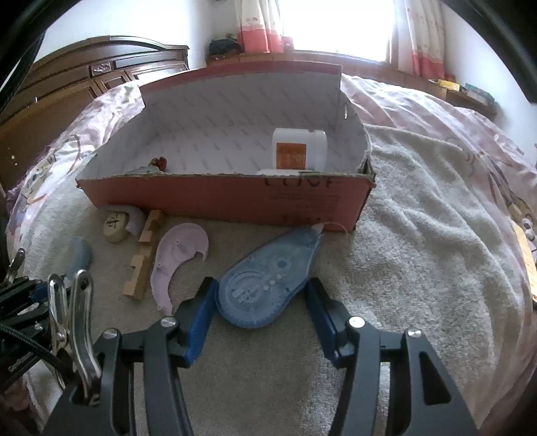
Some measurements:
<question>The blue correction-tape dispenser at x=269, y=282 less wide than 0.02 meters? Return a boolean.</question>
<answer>false</answer>
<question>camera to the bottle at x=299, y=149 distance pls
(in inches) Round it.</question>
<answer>6 inches</answer>
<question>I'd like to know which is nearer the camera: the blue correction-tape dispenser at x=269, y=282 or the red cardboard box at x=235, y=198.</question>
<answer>the blue correction-tape dispenser</answer>
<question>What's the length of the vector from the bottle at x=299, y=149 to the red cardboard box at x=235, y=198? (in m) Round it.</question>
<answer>0.06 meters</answer>
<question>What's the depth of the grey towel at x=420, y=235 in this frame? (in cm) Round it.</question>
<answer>13 centimeters</answer>
